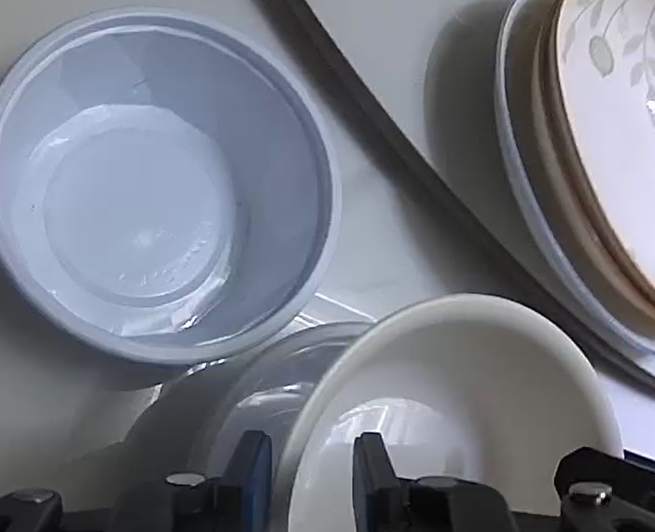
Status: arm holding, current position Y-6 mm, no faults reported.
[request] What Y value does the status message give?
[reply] Y-6 mm
[request] How far is the white bowl at pixel x=449, y=392 from me, looking through this camera in centimetres? Leave out the unit.
[reply] 19.9
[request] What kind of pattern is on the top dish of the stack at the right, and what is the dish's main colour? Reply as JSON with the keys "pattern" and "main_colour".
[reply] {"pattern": "leaves on stems", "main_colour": "white"}
[request] How far off is pixel x=246, y=204 from the white bowl at pixel x=449, y=392 in centimetres? Leave out the unit.
[reply] 11.2
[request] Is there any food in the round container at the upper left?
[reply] No, it looks empty.
[request] Say the depth of pixel x=246, y=204. Use centimetres. Leave out the unit.
[reply] 26.7
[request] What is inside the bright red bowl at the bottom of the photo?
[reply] That bowl is white, not red, and looks empty.
